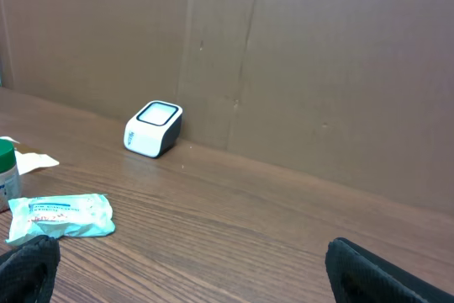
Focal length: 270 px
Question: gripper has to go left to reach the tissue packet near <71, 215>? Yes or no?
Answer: Yes

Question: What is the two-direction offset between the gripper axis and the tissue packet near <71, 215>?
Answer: Left 0.160 m, then down 0.147 m

